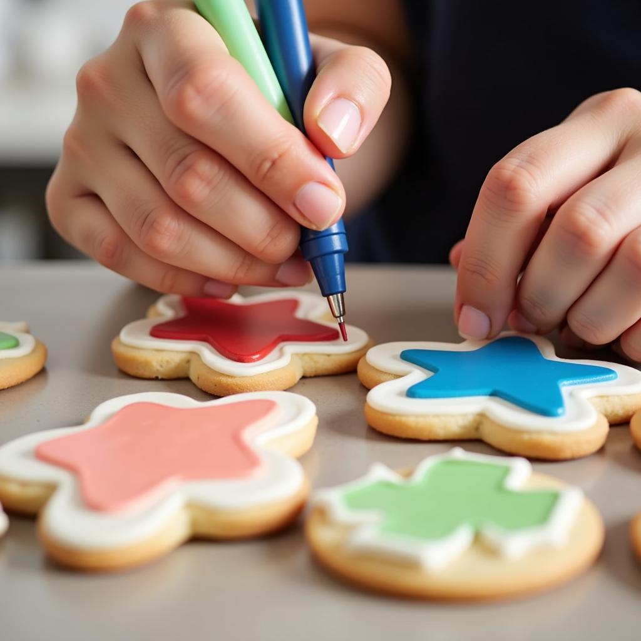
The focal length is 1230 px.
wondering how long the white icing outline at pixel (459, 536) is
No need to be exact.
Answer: Estimated 56 millimeters.
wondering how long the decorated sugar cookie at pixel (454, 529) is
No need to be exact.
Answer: Estimated 65 millimeters.
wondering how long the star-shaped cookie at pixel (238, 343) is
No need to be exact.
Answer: Estimated 79 millimeters.
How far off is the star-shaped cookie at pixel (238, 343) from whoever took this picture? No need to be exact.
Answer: The depth is 380 millimeters.
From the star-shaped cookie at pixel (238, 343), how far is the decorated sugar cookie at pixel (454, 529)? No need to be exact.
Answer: Around 132 millimeters, point to point.
